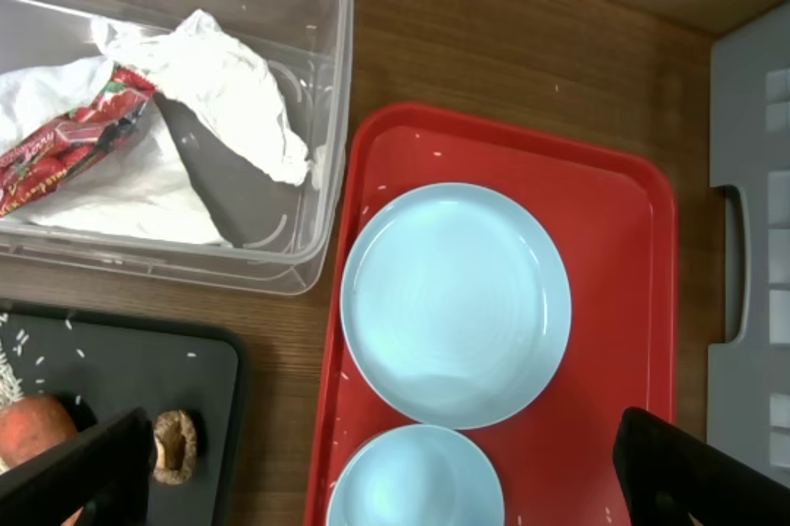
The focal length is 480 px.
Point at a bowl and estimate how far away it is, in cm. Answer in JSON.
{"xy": [419, 479], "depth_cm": 34.2}
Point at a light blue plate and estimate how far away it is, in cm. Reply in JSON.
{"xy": [457, 311], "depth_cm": 37.3}
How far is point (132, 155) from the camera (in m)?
0.31
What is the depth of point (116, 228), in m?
0.29
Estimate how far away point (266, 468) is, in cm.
32.9
